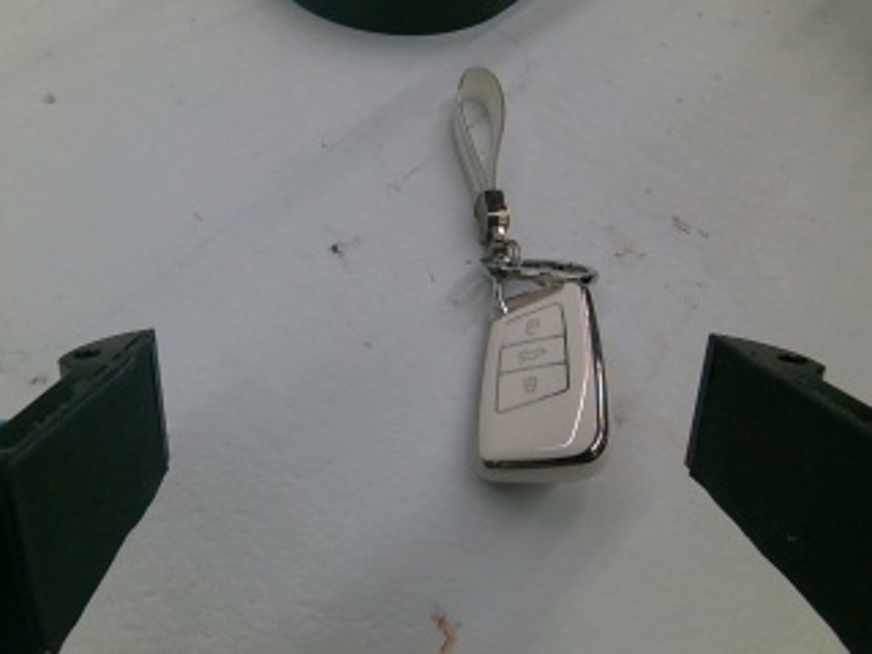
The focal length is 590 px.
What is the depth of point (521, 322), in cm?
19.9
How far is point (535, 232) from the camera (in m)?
0.24
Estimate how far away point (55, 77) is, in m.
0.28
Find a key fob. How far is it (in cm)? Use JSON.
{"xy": [543, 437], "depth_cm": 17.2}
